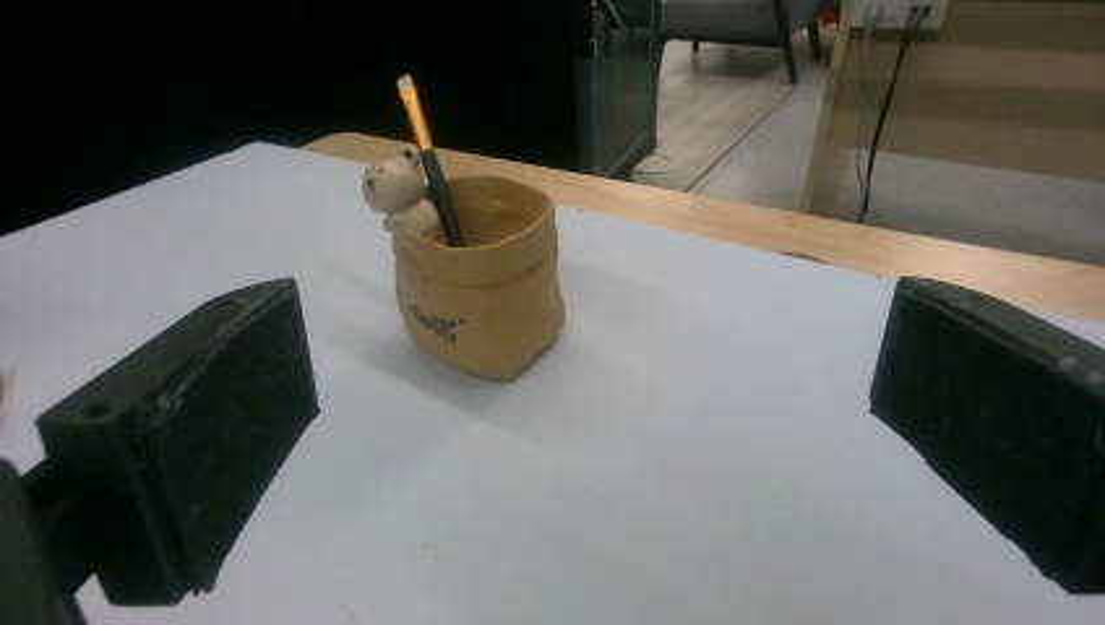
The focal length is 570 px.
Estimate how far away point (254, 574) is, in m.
0.205
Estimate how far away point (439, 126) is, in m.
1.520
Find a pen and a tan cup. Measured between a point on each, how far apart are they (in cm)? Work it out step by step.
Pen: pixel (439, 188), depth ≈ 25.8 cm
Tan cup: pixel (478, 292), depth ≈ 24.5 cm
Offset in the image plane ≈ 5.2 cm
Depth offset = 25.8 - 24.5 = 1.3 cm
Straight-line distance = sqrt(offset in the image plane^2 + depth offset^2) = sqrt(5.2^2 + 1.3^2) = 5.4 cm
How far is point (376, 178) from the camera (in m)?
0.242
